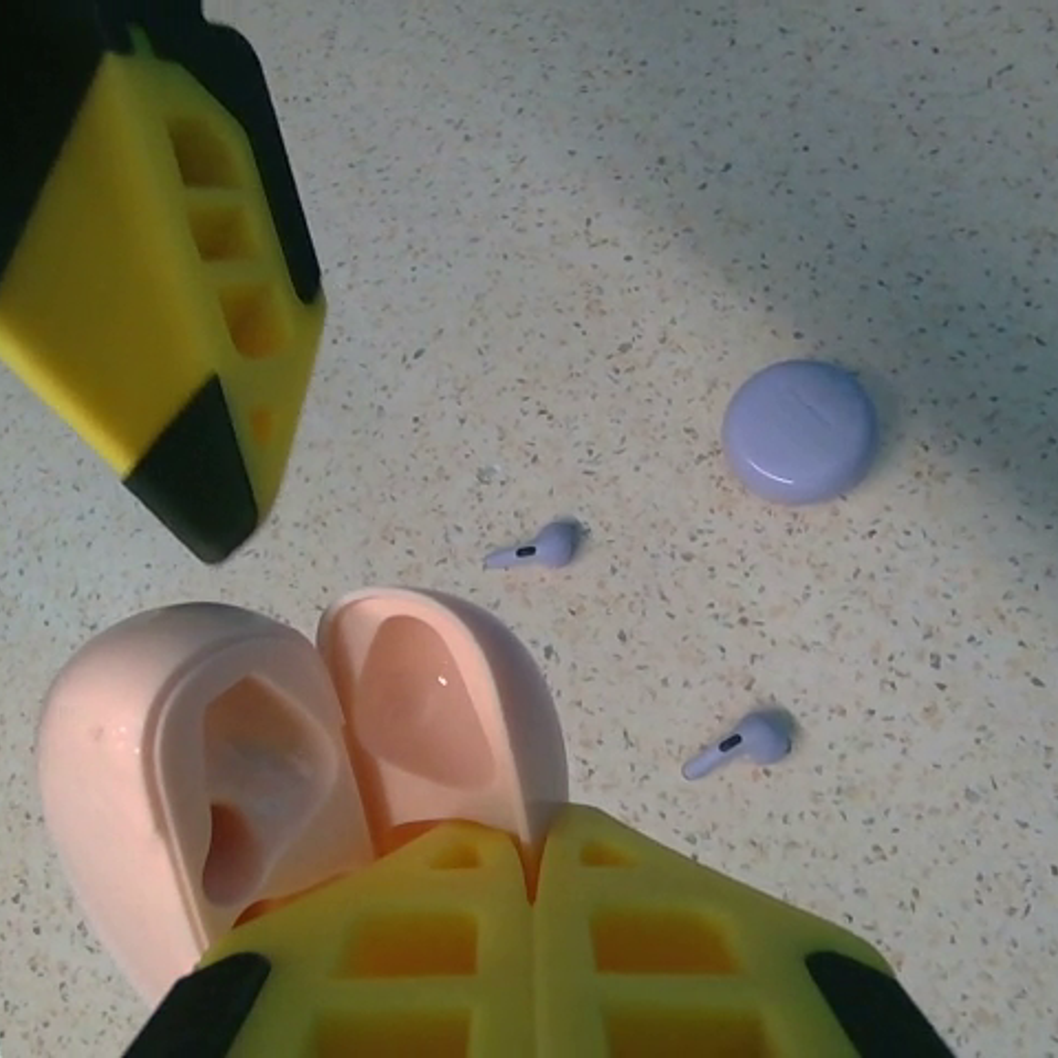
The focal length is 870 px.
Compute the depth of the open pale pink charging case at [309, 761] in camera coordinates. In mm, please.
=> Around 83 mm.
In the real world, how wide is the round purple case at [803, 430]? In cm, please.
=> Around 4.9 cm across.
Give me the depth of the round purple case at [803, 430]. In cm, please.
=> The depth is 27.7 cm.
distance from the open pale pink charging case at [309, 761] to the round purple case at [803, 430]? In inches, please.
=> That's roughly 9.1 in.
